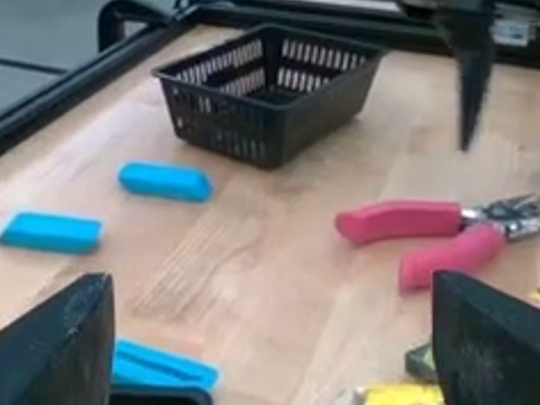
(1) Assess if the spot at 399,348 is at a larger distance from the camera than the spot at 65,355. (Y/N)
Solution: Y.
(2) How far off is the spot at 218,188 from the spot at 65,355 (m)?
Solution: I'd say 0.399 metres.
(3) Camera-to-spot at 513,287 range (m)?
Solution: About 0.403 metres.
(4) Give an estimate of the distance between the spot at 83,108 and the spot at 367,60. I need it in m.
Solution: Somewhere around 0.223 metres.
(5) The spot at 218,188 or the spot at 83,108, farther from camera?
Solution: The spot at 83,108 is deeper.
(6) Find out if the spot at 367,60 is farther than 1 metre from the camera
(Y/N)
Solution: N.
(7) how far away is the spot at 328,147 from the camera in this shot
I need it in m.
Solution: It's about 0.538 metres away.
